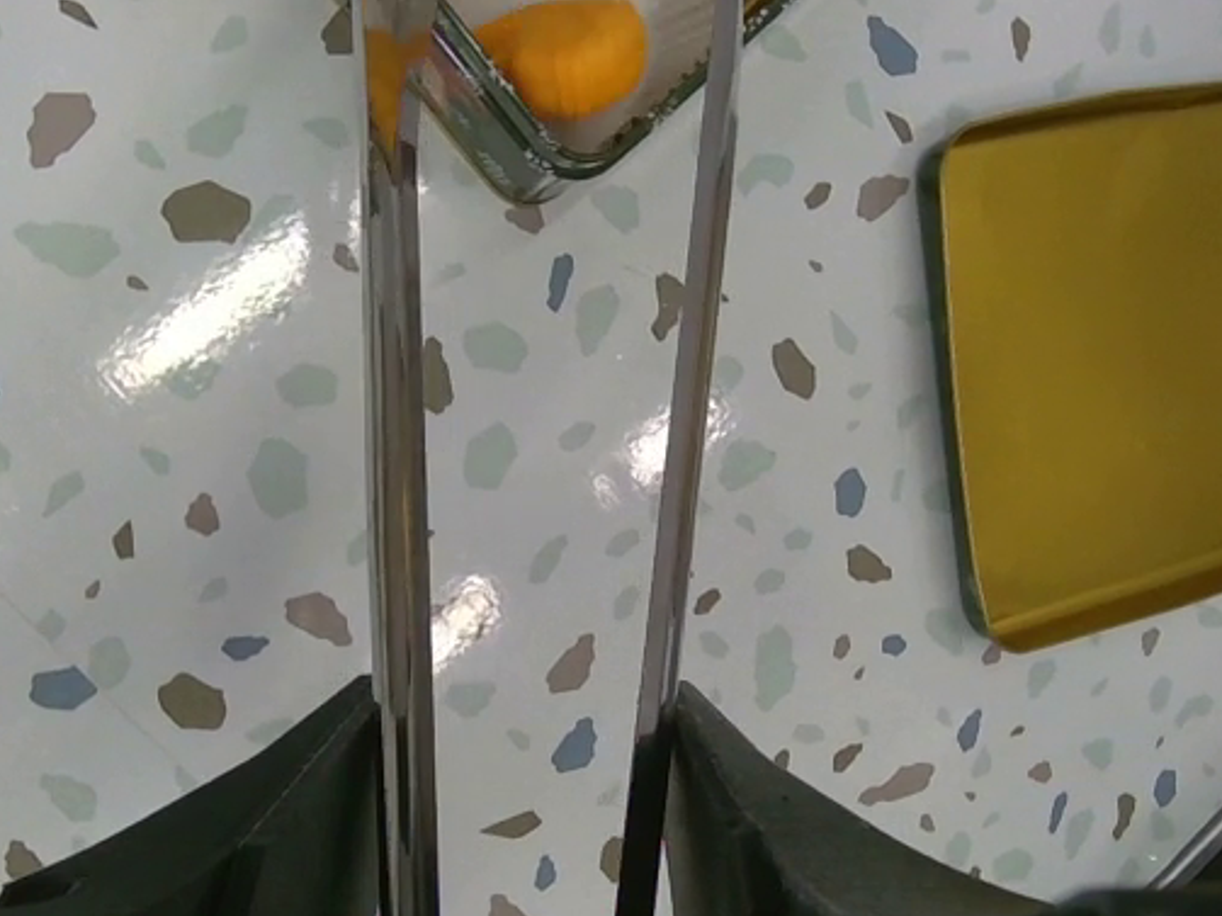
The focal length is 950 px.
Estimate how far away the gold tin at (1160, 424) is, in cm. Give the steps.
Actual span ≈ 18.1 cm
Edges: (1125, 96), (1179, 603)
Span in the image = √((1179 - 1125)² + (603 - 96)²) = 510 px
Distance from the camera = focal length × actual span / span in the image = 950 × 18.1 / 510 = 33.7 cm
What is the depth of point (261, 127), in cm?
24.1
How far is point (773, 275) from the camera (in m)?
0.29
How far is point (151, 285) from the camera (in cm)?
24.0
